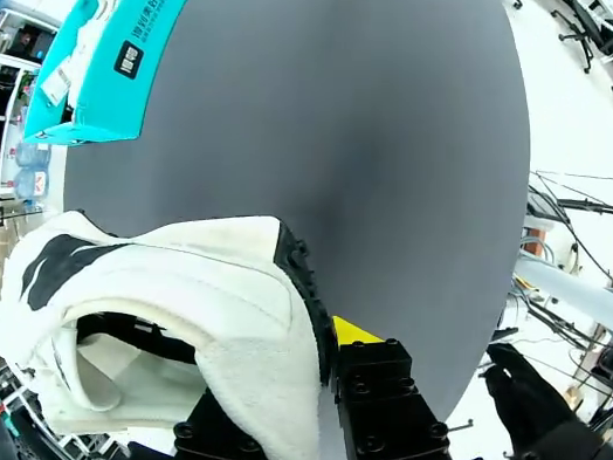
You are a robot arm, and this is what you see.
How far off is pixel column 425, row 371 from whoever took this picture? -> Looking through the camera, pixel column 425, row 371 is about 365 mm away.
Is pixel column 477, row 396 nearer the camera than pixel column 397, row 112, or is it the reverse? -> Of pixel column 477, row 396 and pixel column 397, row 112, the one in front from the camera's view is pixel column 397, row 112.
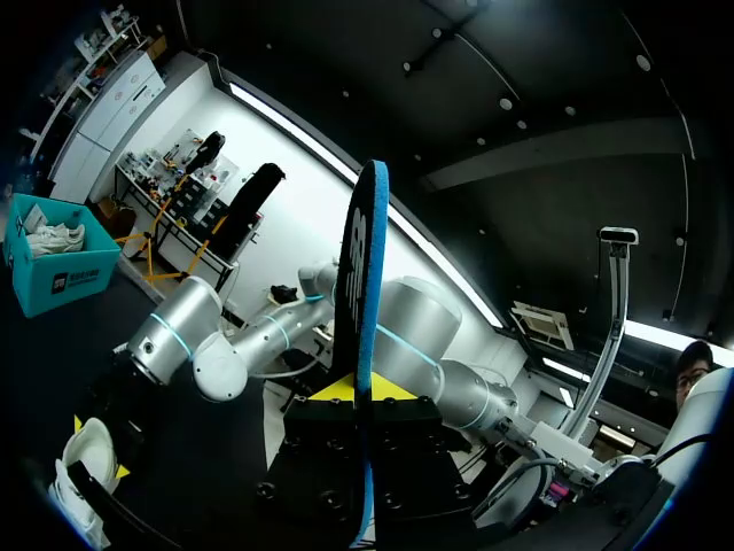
How far off is pixel column 499, row 365 from whoever took this picture? -> Looking through the camera, pixel column 499, row 365 is about 4147 mm away.
Is pixel column 498, row 194 nearer the camera than pixel column 463, row 233, or is it the reverse? -> Of pixel column 498, row 194 and pixel column 463, row 233, the one in front from the camera's view is pixel column 498, row 194.
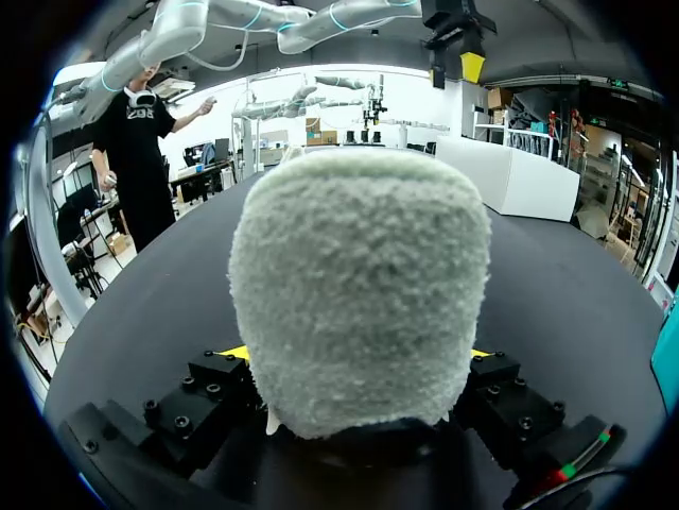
How far off is pixel column 196, row 308 from whoever took this picture? -> Looking through the camera, pixel column 196, row 308 is about 159 mm away.
Is pixel column 480, row 369 nearer the camera than pixel column 355, row 128, or is it the reverse? -> Of pixel column 480, row 369 and pixel column 355, row 128, the one in front from the camera's view is pixel column 480, row 369.
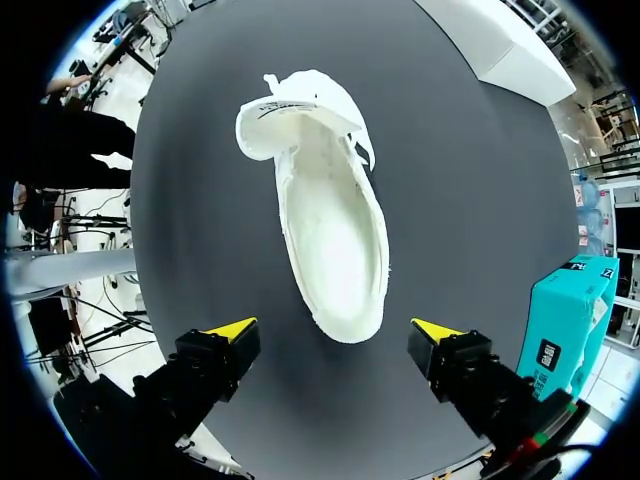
How far off is pixel column 294, row 352 from whoever took this picture? -> Looking through the camera, pixel column 294, row 352 is about 251 mm away.
